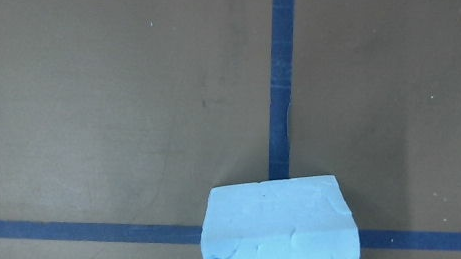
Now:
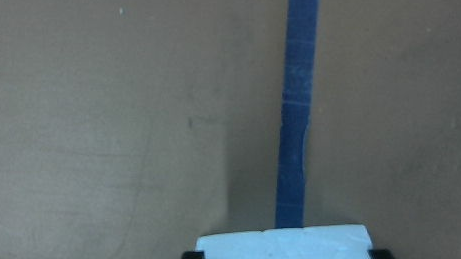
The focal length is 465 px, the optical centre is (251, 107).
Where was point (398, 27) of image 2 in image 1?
[352, 29]
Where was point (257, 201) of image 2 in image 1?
[254, 160]
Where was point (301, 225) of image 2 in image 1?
[288, 177]
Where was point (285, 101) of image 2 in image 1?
[272, 85]
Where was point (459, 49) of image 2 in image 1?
[397, 44]
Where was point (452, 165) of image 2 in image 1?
[396, 128]
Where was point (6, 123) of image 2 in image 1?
[68, 108]
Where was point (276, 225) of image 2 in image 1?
[269, 177]
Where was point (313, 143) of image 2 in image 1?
[294, 116]
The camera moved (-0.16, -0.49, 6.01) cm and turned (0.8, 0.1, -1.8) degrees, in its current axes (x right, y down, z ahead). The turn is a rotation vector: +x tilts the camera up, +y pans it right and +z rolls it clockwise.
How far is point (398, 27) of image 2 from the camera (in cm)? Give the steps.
In image 1: (352, 29)
Lens distortion: small
Corrected for the turn = (352, 29) rotated by (-0.8, -0.1, 1.8) degrees = (353, 39)
Parallax in x = 353 − 398 = -45 px
Pixels from centre = 353 − 251 = 102 px
Depth = (focal length × move right − pixels from centre × move ahead) / parallax = (465 × (-0.16) − 102 × 6.01) / (-45) = (-74.4 − 613.02) / (-45) = -687.42 / (-45) = 15.3 cm
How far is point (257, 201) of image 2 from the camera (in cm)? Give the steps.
In image 1: (254, 160)
Lens distortion: small
Corrected for the turn = (254, 160) rotated by (-0.8, -0.1, 1.8) degrees = (251, 167)
Parallax in y = 167 − 201 = -34 px
Pixels from centre = 167 − 107 = 60 px
Depth = (focal length × move down − pixels from centre × move ahead) / parallax = (465 × (-0.49) − 60 × 6.01) / (-34) = (-227.85 − 360.6) / (-34) = -588.45 / (-34) = 17.3 cm
